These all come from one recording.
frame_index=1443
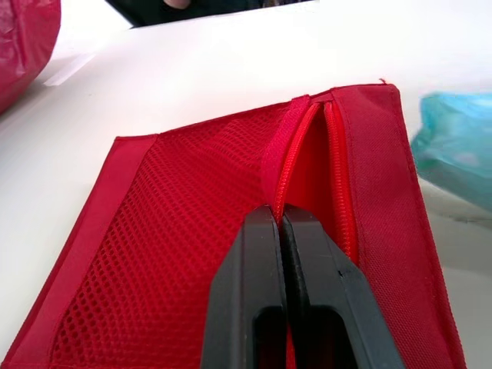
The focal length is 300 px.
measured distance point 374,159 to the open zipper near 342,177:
17 mm
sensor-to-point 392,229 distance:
100 mm
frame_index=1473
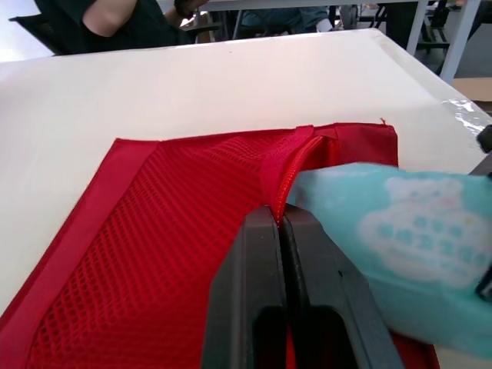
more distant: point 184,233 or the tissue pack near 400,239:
Point 184,233
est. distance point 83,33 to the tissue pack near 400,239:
846 mm
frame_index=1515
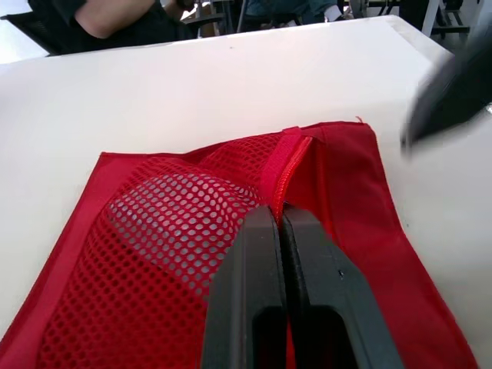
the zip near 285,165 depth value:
114 mm
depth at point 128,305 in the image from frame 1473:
124 mm
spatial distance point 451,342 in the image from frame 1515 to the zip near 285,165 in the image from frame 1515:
86 mm
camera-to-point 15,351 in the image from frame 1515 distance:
116 mm
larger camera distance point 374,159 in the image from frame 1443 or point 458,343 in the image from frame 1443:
Point 374,159 in the image from frame 1443
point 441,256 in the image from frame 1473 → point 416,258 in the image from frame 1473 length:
6 mm
